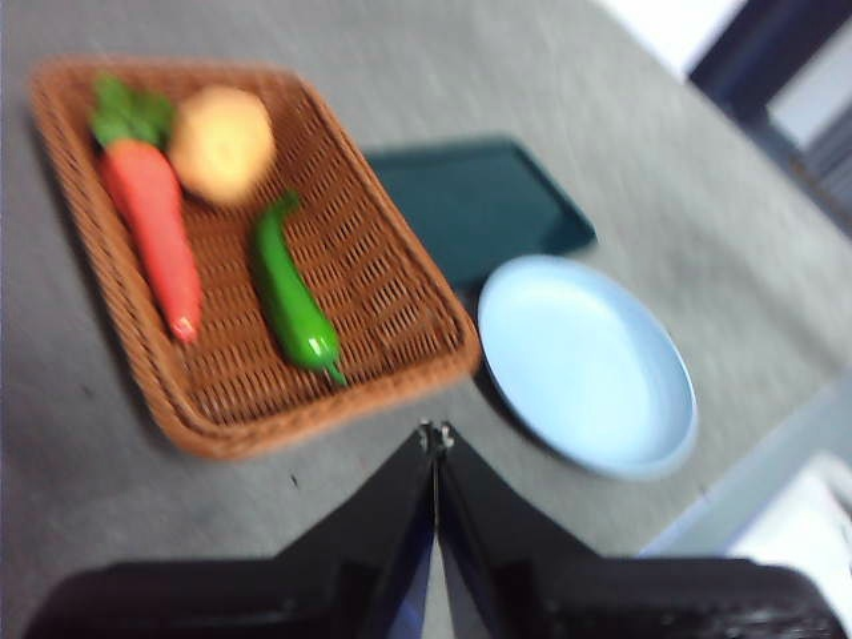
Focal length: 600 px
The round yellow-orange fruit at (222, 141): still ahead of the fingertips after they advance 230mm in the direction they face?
Yes
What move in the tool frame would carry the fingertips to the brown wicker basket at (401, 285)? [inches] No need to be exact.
Left 1in, down 2in, forward 11in
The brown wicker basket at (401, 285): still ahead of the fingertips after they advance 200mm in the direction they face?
Yes
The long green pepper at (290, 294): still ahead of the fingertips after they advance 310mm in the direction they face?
No
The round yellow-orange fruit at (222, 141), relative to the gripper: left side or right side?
Left
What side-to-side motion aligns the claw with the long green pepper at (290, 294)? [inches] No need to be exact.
Left 4in
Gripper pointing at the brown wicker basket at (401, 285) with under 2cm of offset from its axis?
No
